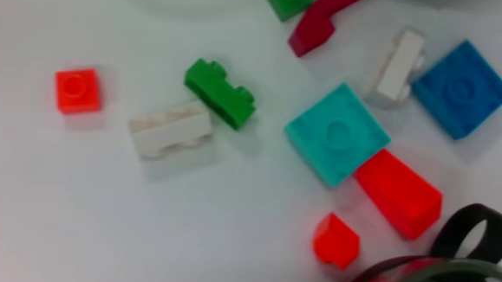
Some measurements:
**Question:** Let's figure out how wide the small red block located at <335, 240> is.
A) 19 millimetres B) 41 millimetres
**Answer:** A) 19 millimetres

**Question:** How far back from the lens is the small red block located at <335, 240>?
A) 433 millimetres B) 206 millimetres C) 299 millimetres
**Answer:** B) 206 millimetres

